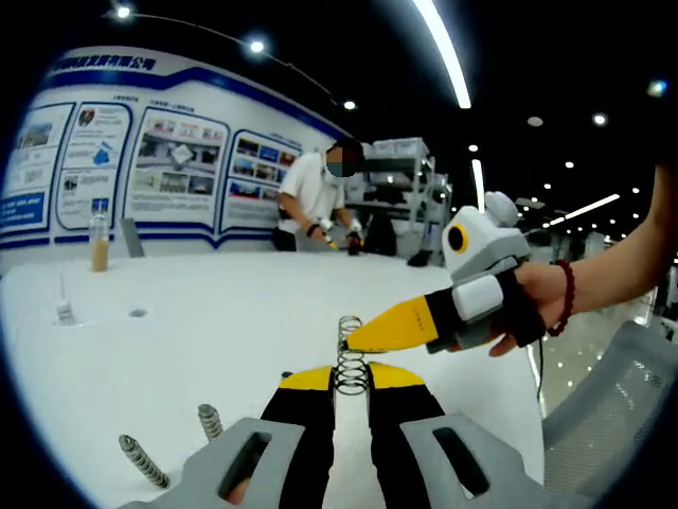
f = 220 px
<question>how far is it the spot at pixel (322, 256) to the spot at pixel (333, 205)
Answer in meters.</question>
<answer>0.48</answer>
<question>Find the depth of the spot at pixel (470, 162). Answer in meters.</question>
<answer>4.12</answer>
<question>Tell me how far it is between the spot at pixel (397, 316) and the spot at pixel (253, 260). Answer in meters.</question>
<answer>0.93</answer>
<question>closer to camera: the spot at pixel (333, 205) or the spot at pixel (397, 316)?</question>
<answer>spot at pixel (397, 316)</answer>
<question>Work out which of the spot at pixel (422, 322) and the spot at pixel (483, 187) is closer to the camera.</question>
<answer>spot at pixel (422, 322)</answer>
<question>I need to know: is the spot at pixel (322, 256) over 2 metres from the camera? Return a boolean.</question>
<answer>false</answer>
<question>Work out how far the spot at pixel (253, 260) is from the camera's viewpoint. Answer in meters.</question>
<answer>0.94</answer>
